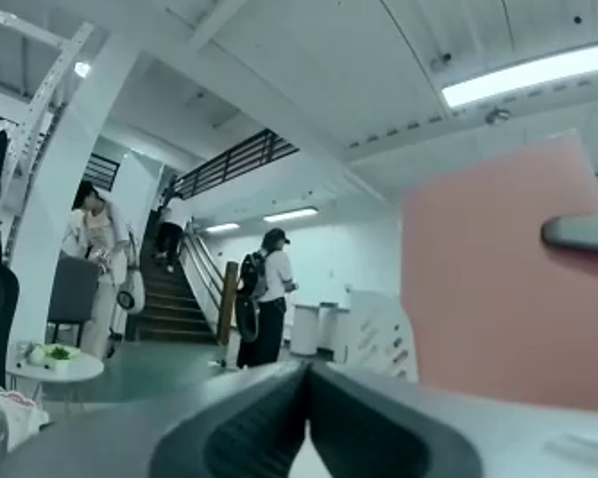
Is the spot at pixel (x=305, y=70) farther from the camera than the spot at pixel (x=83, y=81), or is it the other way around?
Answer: The spot at pixel (x=305, y=70).
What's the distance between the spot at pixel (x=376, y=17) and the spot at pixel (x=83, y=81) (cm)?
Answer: ~191 cm.
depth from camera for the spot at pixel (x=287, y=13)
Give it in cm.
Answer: ~153 cm.
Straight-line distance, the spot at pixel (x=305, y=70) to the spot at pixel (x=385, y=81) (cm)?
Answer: ~69 cm.
